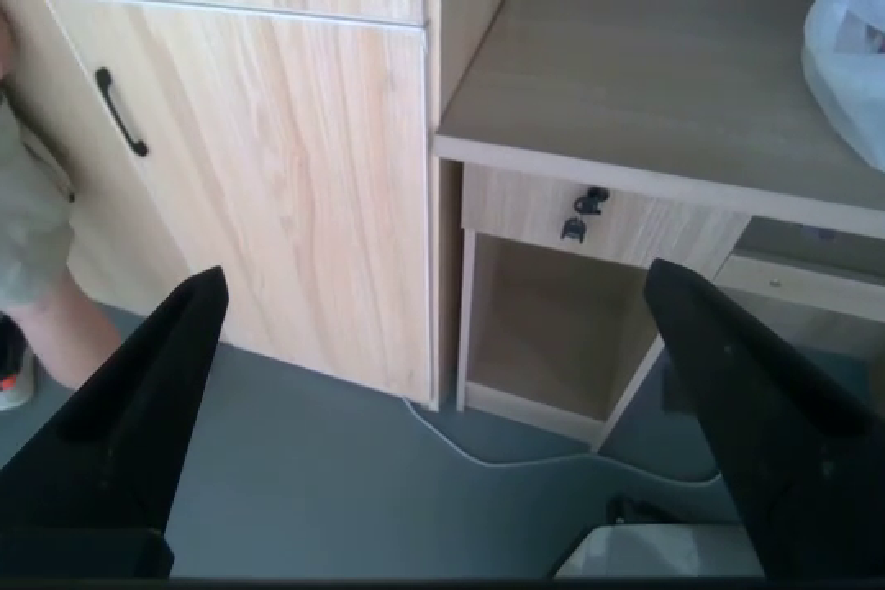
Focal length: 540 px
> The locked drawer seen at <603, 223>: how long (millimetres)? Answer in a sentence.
The longest measurement of the locked drawer seen at <603, 223> is around 282 millimetres.
